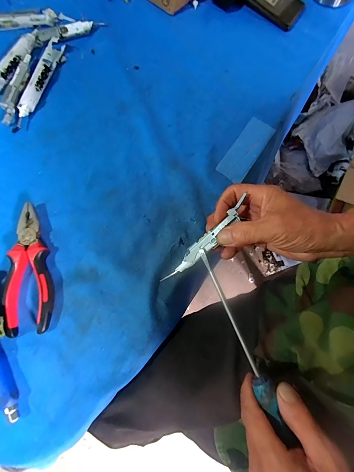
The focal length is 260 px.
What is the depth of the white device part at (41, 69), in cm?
40.1
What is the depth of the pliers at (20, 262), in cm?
31.3
